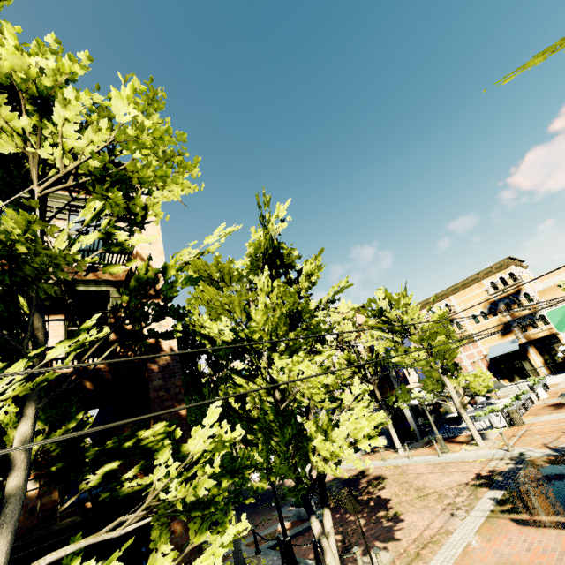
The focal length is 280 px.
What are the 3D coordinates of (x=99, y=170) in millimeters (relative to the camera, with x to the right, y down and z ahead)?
(-2001, -1220, 3086)

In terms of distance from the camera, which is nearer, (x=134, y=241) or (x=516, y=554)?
(x=134, y=241)

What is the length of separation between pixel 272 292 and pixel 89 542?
682cm

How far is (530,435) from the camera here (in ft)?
48.5

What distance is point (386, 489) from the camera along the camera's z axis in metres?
14.3

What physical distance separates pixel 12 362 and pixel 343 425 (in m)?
7.97

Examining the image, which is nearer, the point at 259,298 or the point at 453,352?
the point at 259,298

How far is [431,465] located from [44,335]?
744 inches

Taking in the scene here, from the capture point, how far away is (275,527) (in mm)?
13688

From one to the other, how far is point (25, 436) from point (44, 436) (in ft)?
5.22

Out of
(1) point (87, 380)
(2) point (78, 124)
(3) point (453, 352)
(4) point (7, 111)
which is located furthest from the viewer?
(3) point (453, 352)

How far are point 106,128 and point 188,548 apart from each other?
186 inches

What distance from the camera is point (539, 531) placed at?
7699 mm

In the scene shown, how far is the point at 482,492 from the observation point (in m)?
10.8

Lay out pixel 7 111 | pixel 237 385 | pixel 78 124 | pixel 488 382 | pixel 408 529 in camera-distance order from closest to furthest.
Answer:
pixel 7 111, pixel 78 124, pixel 237 385, pixel 408 529, pixel 488 382

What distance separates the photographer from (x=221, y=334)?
9.19 metres

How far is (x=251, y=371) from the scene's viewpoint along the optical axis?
7914 millimetres

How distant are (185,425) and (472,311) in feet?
119

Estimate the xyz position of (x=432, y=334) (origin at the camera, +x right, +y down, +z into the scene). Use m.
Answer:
(8.56, 2.95, 16.16)

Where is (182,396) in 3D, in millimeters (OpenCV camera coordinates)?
(-2693, 3073, 7594)

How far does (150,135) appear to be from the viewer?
3.49 metres

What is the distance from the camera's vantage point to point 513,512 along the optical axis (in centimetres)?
891

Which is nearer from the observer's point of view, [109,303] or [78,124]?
[78,124]
